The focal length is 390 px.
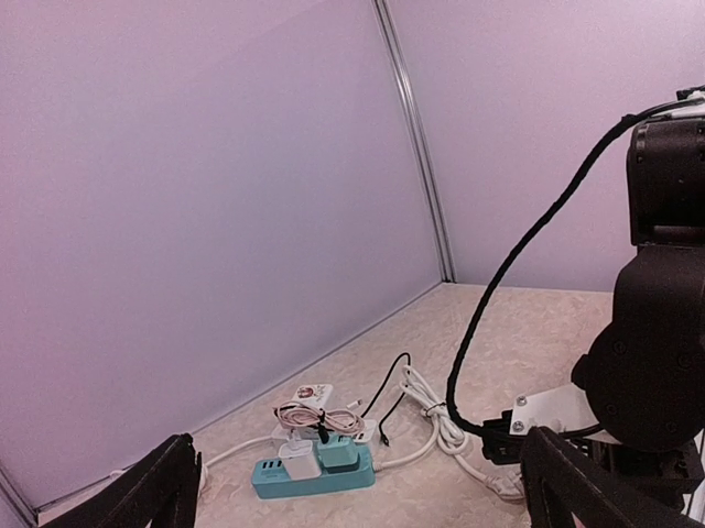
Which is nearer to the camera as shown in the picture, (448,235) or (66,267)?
(66,267)

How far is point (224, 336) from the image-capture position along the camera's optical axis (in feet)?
2.31

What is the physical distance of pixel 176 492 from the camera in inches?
3.17

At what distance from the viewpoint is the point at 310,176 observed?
0.83 metres

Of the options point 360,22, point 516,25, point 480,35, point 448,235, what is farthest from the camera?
point 448,235

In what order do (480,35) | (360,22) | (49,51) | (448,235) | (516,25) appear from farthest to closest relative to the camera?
(448,235) → (360,22) → (480,35) → (516,25) → (49,51)

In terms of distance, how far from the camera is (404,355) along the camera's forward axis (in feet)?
2.42

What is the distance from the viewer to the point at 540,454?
82mm

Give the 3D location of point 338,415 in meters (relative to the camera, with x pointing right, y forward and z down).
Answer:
(-0.017, 0.426, 0.174)

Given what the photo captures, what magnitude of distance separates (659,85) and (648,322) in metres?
0.76

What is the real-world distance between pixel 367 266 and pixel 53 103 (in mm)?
761

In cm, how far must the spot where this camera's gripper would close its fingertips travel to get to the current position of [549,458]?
4.9

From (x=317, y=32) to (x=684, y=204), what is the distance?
2.979ft

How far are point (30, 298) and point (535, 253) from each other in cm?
107.7

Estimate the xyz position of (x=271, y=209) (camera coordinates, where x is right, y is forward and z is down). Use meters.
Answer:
(-0.165, 0.768, -0.111)

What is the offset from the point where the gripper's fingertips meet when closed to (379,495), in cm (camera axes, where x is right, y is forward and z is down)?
(3.0, 31.7, 22.7)

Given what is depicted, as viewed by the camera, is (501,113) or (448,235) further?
(448,235)

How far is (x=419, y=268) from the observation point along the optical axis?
3.510 feet

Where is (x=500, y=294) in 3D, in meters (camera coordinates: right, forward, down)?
(0.355, 0.895, 0.072)

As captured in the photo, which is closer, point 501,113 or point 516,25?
point 516,25

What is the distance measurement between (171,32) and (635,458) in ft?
2.87

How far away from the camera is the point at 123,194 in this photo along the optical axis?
0.57 metres

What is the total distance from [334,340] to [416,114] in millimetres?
653

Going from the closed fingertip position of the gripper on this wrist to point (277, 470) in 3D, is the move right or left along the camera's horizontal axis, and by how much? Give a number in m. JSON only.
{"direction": "left", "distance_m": 0.100}

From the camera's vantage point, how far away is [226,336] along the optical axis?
70.7 centimetres

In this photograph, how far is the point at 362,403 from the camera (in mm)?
618

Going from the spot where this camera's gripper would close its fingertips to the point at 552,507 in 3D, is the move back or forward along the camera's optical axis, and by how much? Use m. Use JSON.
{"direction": "back", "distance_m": 0.018}
